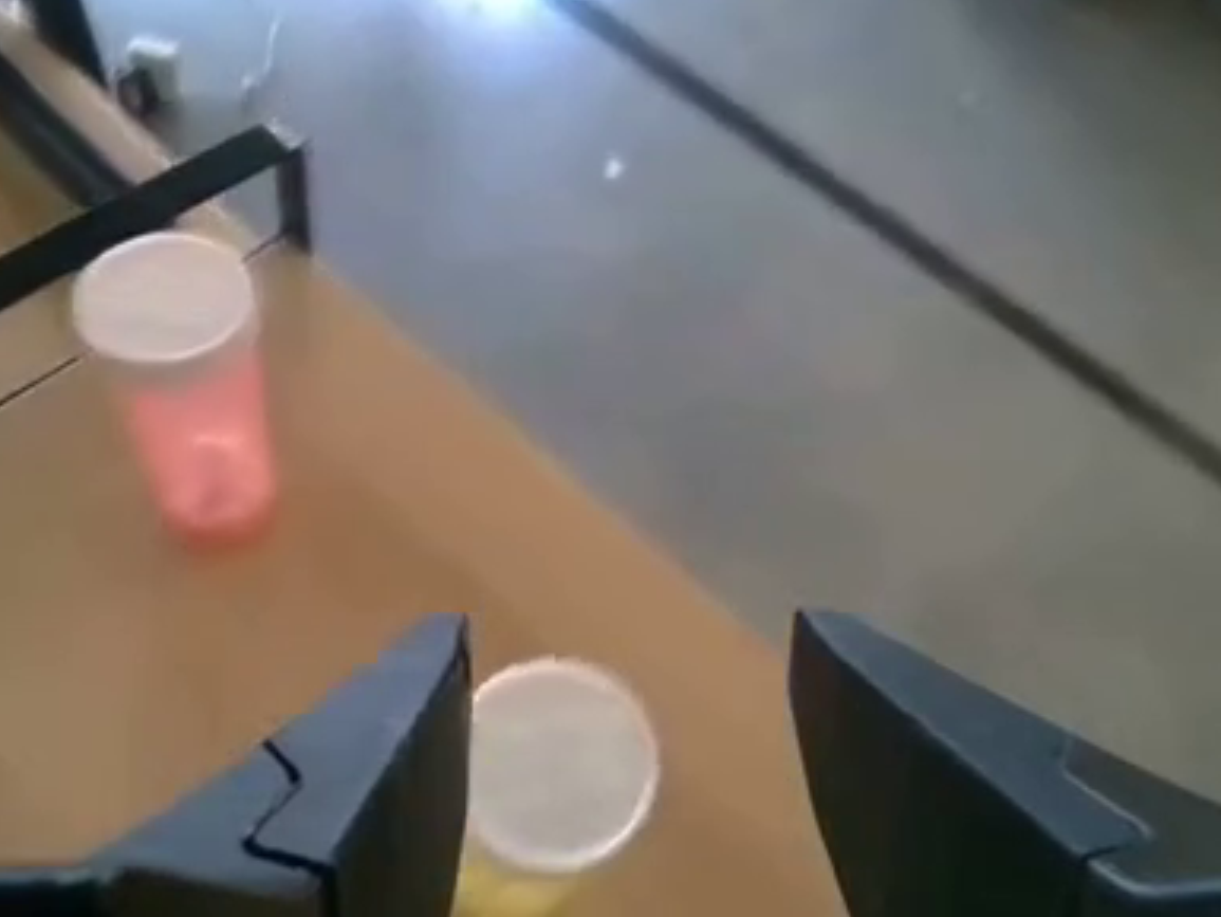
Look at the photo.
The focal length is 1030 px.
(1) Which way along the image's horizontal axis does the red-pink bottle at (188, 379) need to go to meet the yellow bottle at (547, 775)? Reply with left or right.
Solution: right
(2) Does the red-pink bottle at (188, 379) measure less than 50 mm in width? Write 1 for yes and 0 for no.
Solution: 1
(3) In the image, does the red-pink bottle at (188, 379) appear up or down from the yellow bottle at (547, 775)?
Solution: up
